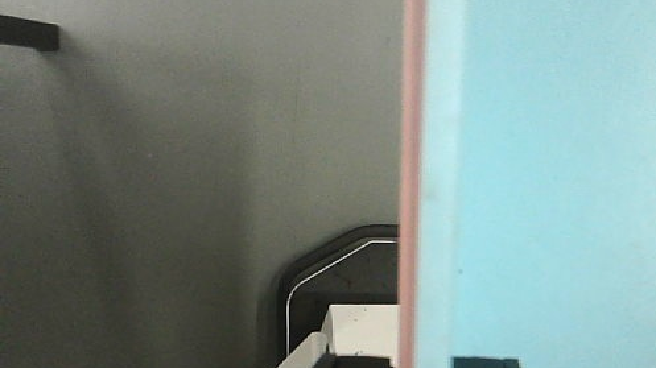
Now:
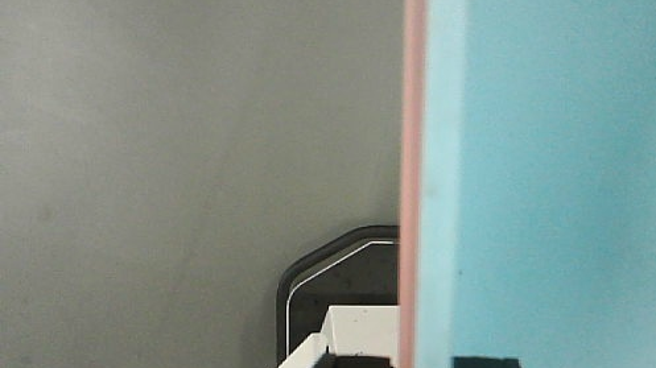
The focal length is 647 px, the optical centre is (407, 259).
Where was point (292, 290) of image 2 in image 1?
[292, 290]
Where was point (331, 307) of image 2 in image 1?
[332, 307]
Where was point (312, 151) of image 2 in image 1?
[311, 148]
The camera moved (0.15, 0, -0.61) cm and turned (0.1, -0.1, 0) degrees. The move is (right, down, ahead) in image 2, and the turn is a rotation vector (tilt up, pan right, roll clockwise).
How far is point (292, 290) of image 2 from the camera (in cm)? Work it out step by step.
In image 1: (292, 290)
Lens distortion: small
Corrected for the turn = (292, 290) rotated by (-0.1, 0.1, 0) degrees = (293, 291)
Parallax in x = 293 - 292 = 1 px, too small to triangulate
Estimated depth ≈ 99.3 cm
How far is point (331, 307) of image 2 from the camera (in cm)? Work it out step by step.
In image 1: (332, 307)
Lens distortion: small
Corrected for the turn = (332, 307) rotated by (-0.1, 0.1, 0) degrees = (333, 308)
Parallax in x = 333 - 331 = 2 px, too small to triangulate
Estimated depth ≈ 96.3 cm
